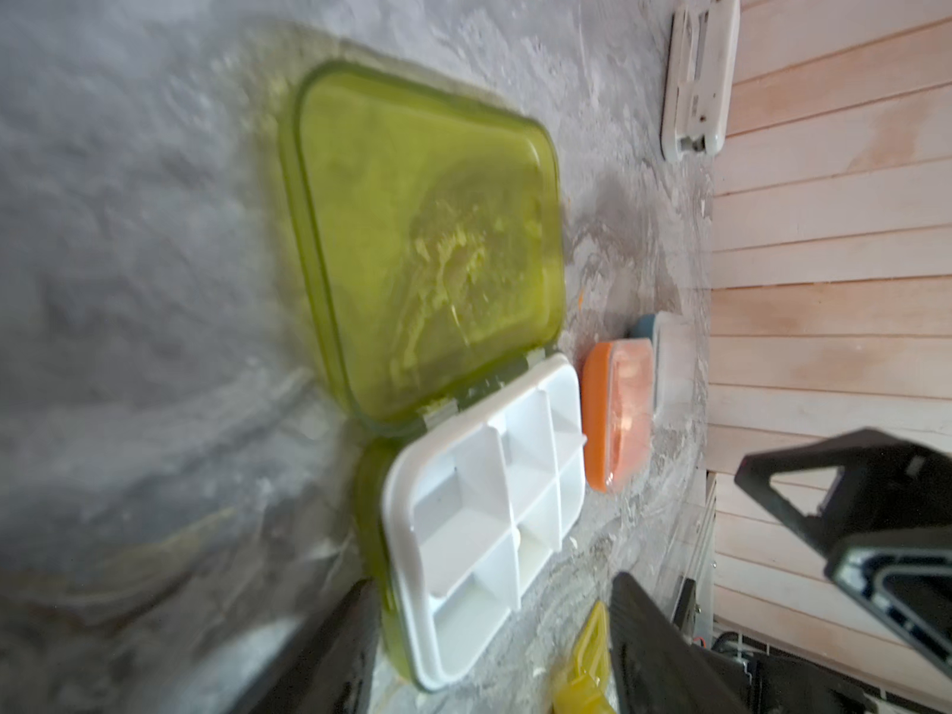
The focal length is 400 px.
To line up with the lid seen at x=617, y=382, the gripper must shift right.
The along-axis distance from the fingertips to the lid seen at x=617, y=382 works out to 10.3 centimetres.
